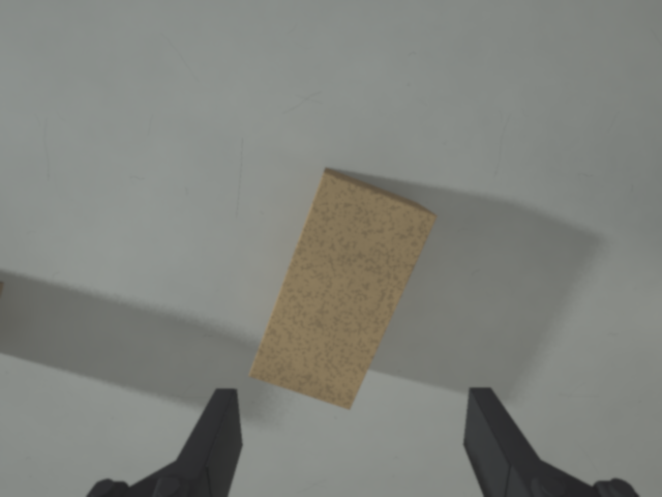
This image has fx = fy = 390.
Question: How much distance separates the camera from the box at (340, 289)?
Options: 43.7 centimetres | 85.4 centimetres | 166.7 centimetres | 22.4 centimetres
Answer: 22.4 centimetres

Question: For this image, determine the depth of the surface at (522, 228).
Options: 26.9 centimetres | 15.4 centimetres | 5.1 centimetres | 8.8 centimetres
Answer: 26.9 centimetres

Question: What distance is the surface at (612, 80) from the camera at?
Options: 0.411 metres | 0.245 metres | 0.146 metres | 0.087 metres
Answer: 0.245 metres

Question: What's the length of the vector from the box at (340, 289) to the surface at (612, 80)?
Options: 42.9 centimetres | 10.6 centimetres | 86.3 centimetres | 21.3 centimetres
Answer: 21.3 centimetres

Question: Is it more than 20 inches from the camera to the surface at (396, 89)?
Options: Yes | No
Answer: No

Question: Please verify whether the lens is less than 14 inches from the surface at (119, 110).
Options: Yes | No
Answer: Yes

